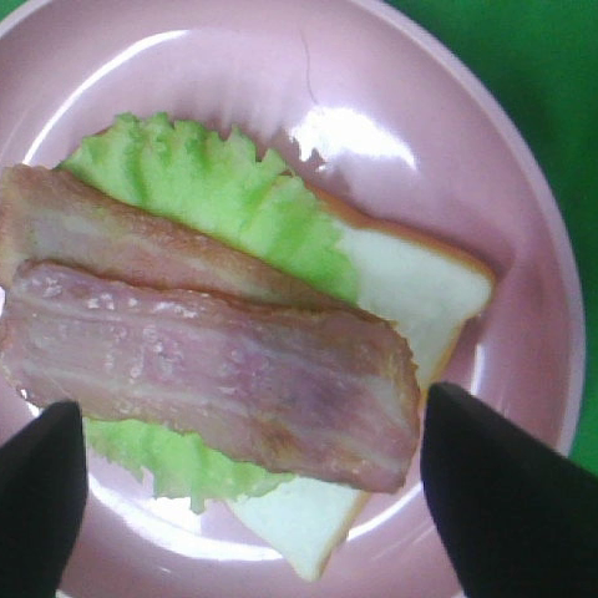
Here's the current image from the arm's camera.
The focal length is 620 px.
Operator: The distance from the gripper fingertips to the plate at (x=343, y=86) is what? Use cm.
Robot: 11.5
